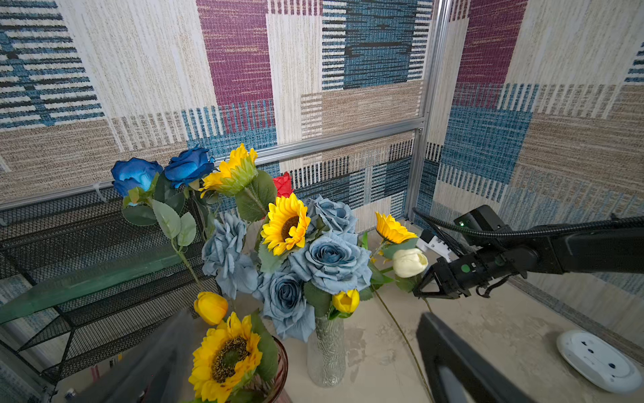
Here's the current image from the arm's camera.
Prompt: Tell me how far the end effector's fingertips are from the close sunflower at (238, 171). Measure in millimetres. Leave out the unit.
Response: 224

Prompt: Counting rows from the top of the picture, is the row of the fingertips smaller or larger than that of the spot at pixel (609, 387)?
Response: smaller

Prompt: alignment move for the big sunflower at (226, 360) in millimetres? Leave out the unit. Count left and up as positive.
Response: 103, -204

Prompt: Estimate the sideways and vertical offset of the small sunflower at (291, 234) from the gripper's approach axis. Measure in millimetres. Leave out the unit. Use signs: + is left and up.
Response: 23, -67

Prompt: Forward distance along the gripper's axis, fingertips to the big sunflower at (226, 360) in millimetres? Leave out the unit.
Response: 98

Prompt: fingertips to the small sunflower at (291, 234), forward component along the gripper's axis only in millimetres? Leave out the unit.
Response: 152

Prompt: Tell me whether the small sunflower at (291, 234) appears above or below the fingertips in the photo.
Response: above

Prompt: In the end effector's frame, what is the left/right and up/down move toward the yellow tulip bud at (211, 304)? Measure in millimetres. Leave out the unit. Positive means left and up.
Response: 132, -165

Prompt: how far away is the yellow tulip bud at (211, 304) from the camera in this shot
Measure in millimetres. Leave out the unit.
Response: 296

